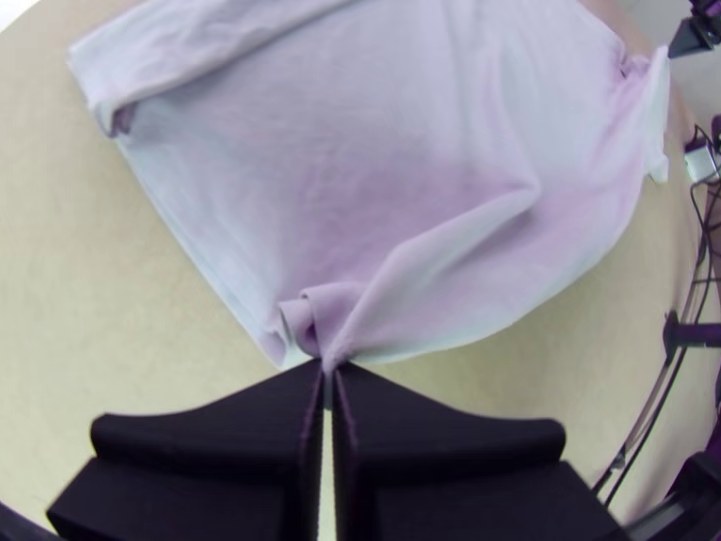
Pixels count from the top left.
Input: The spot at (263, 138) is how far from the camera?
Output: 187 mm
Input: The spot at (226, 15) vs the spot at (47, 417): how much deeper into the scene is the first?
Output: 46 mm
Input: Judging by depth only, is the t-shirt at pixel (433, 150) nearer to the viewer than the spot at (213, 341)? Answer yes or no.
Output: no
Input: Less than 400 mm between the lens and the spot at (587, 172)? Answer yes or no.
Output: yes
